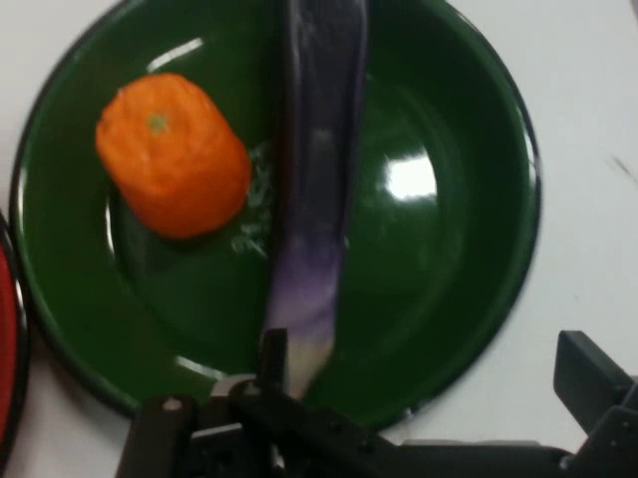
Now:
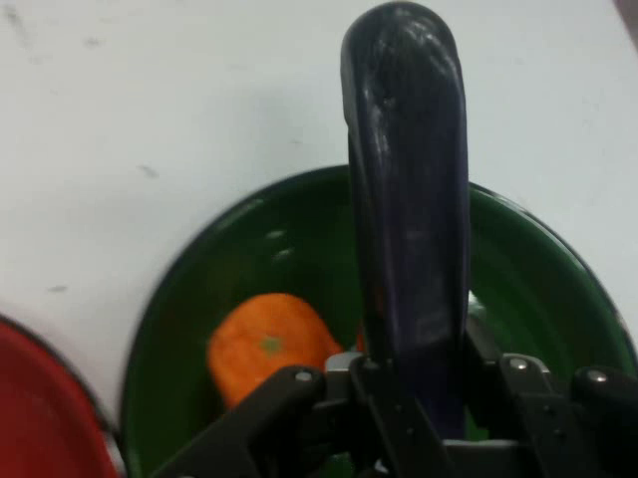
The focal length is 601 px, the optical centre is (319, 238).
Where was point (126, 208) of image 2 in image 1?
[25, 13]
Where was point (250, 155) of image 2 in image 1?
out of view
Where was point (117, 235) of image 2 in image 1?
[16, 40]
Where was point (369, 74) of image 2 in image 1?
out of view
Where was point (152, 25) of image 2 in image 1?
out of view
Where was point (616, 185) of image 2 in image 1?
out of view
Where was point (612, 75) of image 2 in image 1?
out of view
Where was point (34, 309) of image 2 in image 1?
out of view
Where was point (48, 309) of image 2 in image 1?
out of view
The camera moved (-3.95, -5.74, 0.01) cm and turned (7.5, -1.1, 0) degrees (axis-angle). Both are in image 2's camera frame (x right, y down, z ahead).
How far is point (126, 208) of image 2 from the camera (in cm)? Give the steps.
Same point in image 1: (25, 13)
Lens distortion: small
Corrected for the turn = (25, 13) rotated by (-7.5, 1.1, 0) degrees = (50, 101)
Disparity in y = 101 - 208 = -107 px
Pixels from centre = 101 - 238 = -137 px
Depth = (focal length × move down - pixels from centre × move ahead) / disparity = (601 × (-5.74) - (-137) × 0.01) / (-107) = (-3449.74 - (-1.37)) / (-107) = -3448.37 / (-107) = 32.2 cm
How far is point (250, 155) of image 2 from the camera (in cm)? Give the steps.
Same point in image 1: out of view, so can't triangulate
Depth by eye ≈ 33.3 cm
